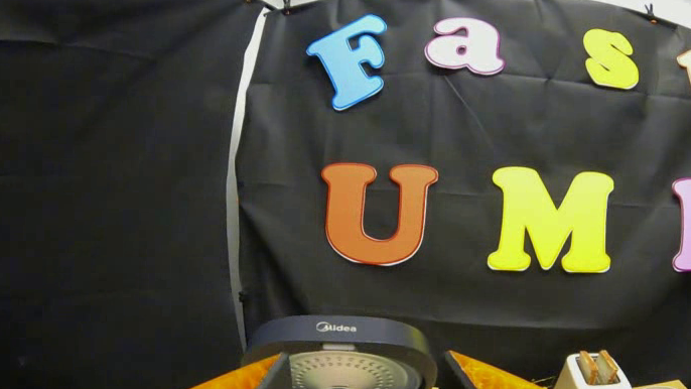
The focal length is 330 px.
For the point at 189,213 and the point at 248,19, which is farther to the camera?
the point at 248,19

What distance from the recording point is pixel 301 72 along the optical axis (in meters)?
0.952

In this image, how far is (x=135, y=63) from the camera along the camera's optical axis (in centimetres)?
64.8

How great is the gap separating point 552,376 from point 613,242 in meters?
0.438

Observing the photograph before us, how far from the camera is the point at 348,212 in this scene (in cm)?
85.1

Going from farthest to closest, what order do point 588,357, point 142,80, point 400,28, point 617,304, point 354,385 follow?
point 400,28 > point 142,80 > point 617,304 > point 588,357 > point 354,385

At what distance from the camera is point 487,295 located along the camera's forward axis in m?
0.698

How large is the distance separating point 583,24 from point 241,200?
1.241m

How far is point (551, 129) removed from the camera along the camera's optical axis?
685 millimetres

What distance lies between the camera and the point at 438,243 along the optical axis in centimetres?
76.7

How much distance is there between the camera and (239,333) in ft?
3.002

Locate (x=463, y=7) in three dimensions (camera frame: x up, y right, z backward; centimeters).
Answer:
(68.7, 34.9, -81.1)

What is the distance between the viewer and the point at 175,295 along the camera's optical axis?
75.6 cm

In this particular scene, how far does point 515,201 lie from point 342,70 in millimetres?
648

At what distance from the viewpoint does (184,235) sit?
0.802m

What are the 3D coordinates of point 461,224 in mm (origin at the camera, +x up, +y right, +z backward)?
(-81, 287, -754)

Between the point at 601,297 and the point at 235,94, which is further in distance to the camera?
the point at 235,94

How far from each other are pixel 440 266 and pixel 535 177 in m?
0.351

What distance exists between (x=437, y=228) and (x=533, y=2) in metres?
0.889

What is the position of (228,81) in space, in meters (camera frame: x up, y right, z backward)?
(0.407, -0.374, -0.910)

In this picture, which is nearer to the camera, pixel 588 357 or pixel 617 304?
pixel 588 357

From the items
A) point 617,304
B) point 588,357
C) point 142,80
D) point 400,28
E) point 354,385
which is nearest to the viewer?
point 354,385

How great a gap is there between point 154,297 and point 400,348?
734mm
